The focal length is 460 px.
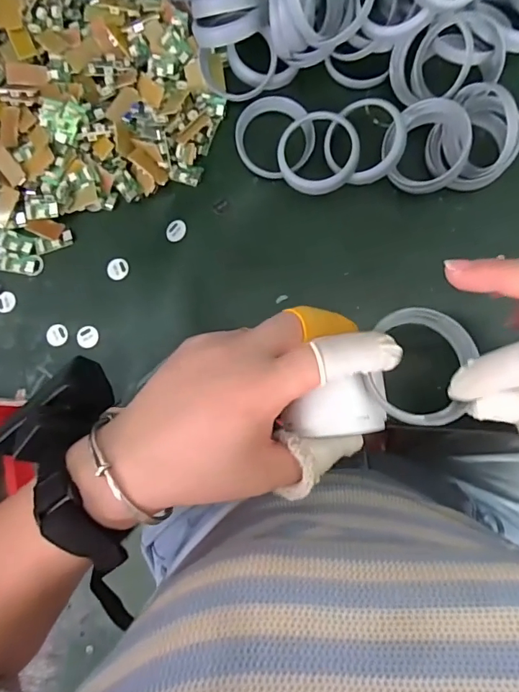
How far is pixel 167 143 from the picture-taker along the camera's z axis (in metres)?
0.355

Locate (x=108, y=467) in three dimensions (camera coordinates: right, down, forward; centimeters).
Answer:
(-7.3, 5.8, 22.1)

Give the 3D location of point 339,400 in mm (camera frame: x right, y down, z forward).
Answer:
(41, 28, 234)

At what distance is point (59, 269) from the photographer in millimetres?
375

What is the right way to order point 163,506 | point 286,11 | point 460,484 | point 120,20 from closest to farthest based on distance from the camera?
point 163,506 → point 286,11 → point 120,20 → point 460,484

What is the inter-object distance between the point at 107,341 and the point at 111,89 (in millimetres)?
208

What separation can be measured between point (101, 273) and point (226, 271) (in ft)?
0.328

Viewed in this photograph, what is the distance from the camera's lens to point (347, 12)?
32.6cm

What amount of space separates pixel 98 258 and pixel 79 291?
0.099ft

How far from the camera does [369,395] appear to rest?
236 mm

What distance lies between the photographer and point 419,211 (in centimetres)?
34.8

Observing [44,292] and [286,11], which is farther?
[44,292]

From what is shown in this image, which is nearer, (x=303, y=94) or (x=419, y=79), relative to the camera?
(x=419, y=79)

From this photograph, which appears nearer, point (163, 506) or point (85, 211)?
point (163, 506)

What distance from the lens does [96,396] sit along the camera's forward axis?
26.5 centimetres

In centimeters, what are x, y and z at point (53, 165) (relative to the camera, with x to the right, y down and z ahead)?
(-16.6, -14.5, 37.1)

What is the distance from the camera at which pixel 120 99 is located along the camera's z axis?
1.234ft

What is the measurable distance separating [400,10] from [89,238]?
0.948 feet

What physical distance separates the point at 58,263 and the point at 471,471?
0.432 metres

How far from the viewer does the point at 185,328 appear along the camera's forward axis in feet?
1.205

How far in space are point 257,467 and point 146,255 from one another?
209 mm

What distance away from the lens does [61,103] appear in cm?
37.0

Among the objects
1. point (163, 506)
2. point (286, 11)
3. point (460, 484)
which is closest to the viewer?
point (163, 506)
